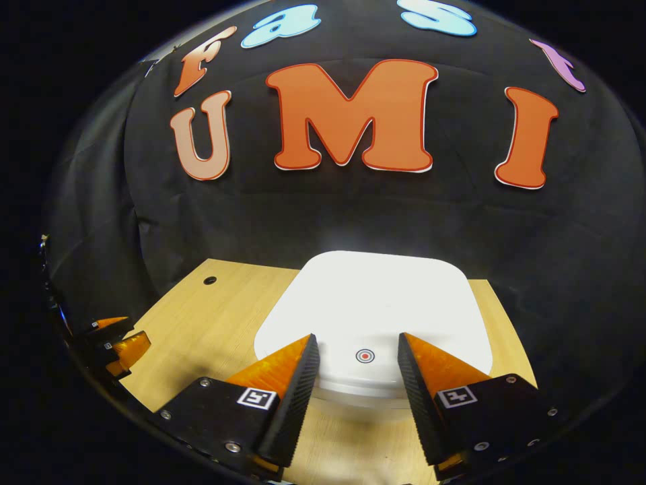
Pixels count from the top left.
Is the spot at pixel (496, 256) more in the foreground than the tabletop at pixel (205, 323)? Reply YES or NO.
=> YES
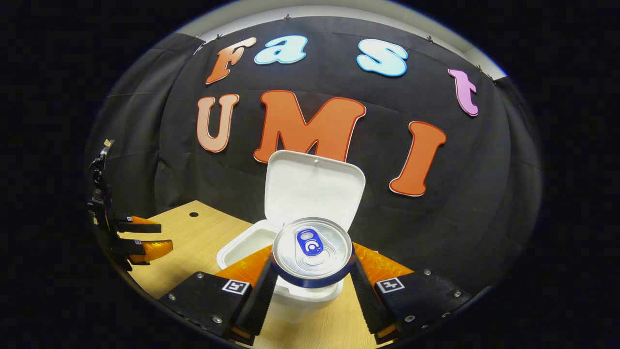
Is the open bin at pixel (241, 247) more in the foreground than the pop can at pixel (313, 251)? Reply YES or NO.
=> NO
